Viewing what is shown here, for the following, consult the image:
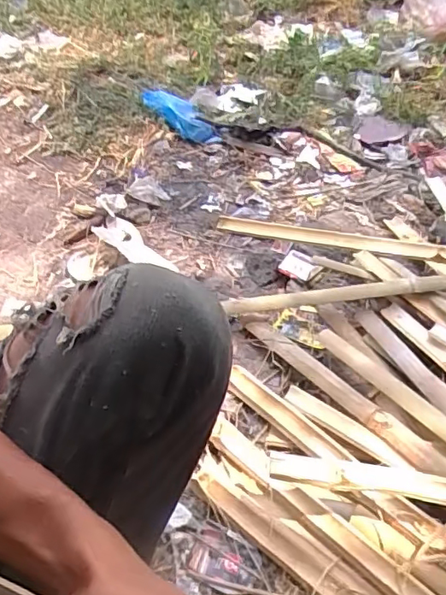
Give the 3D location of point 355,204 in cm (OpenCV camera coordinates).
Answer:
(30.9, -21.5, 123.6)

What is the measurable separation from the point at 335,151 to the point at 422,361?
0.663 m

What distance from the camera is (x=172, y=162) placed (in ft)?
4.261

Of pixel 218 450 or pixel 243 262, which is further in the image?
pixel 243 262

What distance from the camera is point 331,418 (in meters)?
0.829

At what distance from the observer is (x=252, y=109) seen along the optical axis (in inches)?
57.13

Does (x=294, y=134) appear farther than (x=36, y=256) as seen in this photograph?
Yes

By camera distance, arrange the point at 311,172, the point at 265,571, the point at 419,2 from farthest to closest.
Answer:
the point at 419,2 → the point at 311,172 → the point at 265,571

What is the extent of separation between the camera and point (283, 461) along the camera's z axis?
698 mm

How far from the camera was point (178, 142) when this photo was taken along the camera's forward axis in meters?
1.335

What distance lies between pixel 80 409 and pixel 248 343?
580mm

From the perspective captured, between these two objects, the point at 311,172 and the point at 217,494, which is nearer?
the point at 217,494

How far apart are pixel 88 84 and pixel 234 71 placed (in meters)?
0.421

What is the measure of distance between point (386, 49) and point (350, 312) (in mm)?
1049

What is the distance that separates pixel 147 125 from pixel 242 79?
14.90 inches

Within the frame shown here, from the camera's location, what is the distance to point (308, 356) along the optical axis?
35.73 inches

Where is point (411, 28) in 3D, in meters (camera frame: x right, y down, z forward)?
(0.645, -0.919, 1.787)

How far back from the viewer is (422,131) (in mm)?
1428

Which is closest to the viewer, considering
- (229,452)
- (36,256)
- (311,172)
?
(229,452)

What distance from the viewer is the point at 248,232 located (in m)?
1.145

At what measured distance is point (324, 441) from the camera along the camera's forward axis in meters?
0.803

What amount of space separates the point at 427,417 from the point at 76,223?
2.502 ft

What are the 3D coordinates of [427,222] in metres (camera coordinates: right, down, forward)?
(0.467, -0.170, 1.209)
